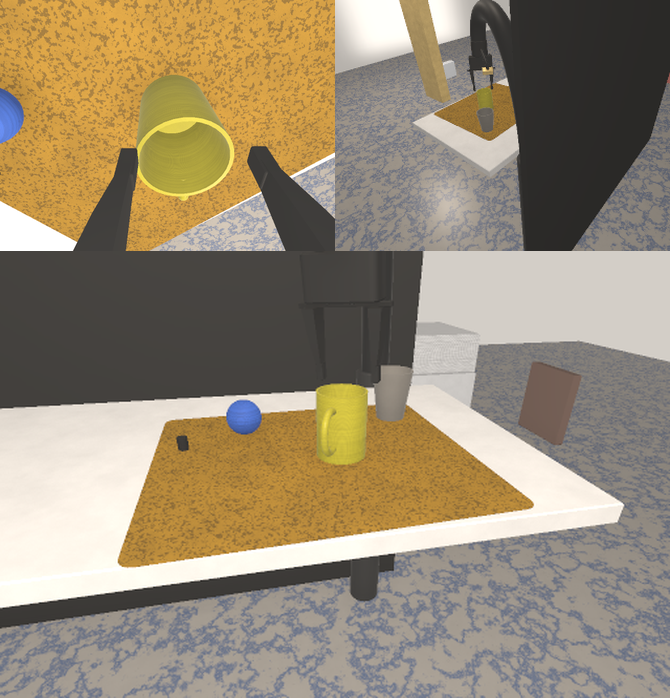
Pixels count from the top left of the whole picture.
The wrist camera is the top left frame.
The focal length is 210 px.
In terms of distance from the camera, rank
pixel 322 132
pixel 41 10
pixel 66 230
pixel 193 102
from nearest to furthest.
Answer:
1. pixel 193 102
2. pixel 41 10
3. pixel 322 132
4. pixel 66 230

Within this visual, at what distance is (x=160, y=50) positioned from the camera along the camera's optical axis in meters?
0.20

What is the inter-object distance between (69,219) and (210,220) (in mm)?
1343

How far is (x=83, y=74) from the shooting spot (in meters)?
0.21

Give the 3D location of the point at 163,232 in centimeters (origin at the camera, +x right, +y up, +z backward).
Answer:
(-0.7, -18.0, -34.8)

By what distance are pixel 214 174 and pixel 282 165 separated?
0.569 feet

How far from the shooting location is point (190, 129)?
24.2 centimetres

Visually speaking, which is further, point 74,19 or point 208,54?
point 208,54

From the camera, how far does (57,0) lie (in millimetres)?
178

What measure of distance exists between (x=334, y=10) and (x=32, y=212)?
0.44m

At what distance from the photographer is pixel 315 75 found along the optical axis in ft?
0.75

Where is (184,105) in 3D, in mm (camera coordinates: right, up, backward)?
(12, 14, -149)

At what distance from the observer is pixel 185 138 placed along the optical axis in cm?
23.3

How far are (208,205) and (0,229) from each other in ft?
1.05

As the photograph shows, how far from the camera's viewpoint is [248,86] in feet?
0.75

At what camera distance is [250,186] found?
0.31m

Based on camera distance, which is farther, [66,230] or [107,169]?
[66,230]
